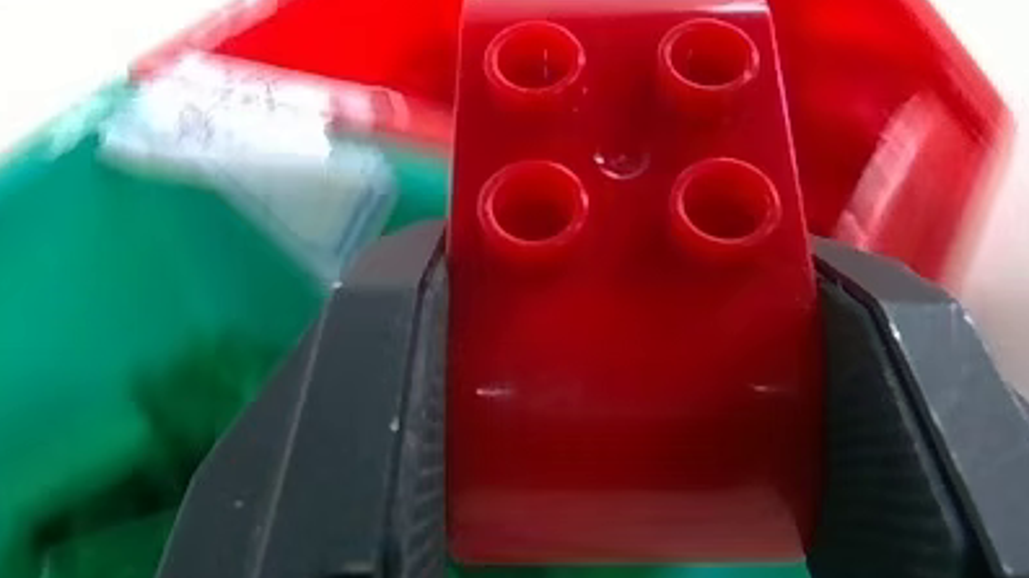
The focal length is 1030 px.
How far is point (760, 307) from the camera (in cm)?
8.2
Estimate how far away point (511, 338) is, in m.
0.08
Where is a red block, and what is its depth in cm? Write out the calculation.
Pixel: (636, 400)
Edges: (452, 274), (809, 274)
Size in the image = 809 − 452 = 357 px
Physical size ≈ 2.9 cm
Distance = focal length × physical size / size in the image = 1030 × 2.9 / 357 = 8.4 cm
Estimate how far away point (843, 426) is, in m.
0.07
